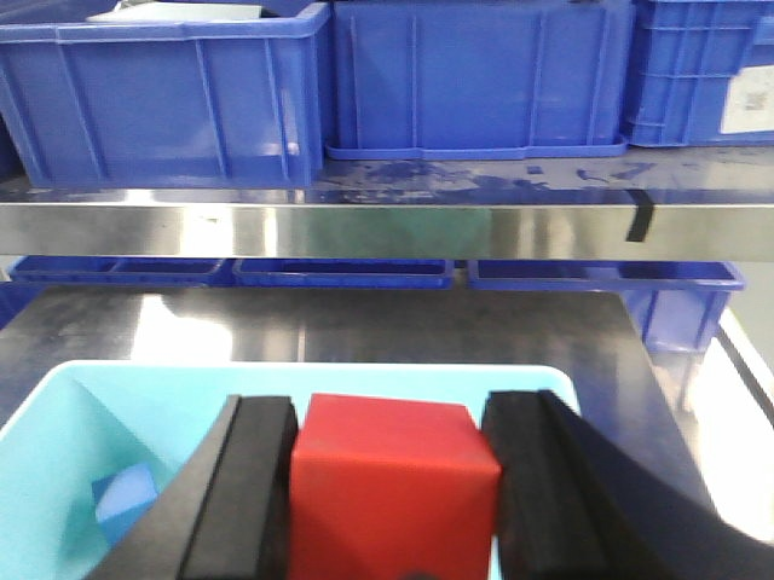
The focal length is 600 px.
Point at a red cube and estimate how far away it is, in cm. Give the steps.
Position in the image: (396, 477)
Edge pixels: (290, 487), (497, 489)
Apparent size = √((497 - 290)² + (489 - 487)²) = 207 px
Physical size ≈ 3.3 cm
Depth = focal length · physical size / apparent size = 600 · 3.3 / 207 = 9.6 cm
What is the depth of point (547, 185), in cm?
61.4
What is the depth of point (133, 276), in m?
1.137
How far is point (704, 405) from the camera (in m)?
1.097
